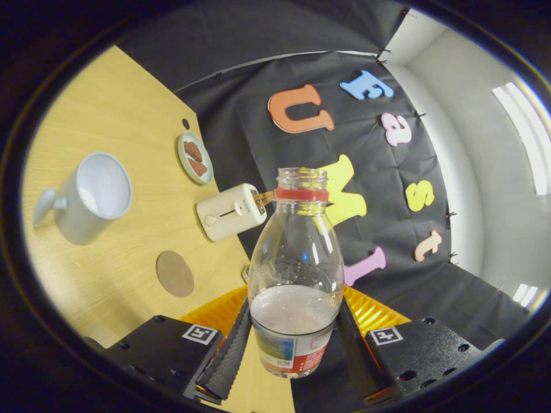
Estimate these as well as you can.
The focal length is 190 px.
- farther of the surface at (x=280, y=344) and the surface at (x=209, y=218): the surface at (x=209, y=218)
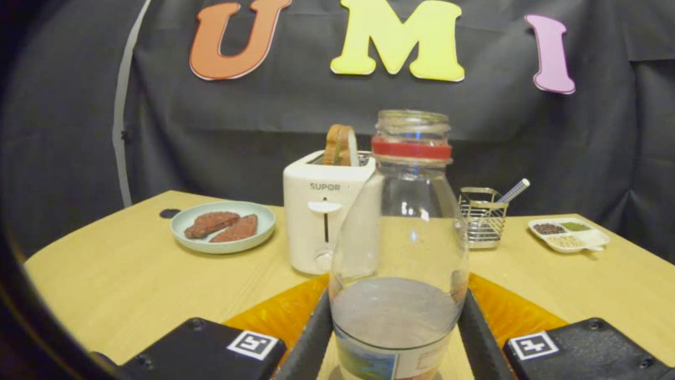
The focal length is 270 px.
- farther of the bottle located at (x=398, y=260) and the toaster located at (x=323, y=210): the toaster
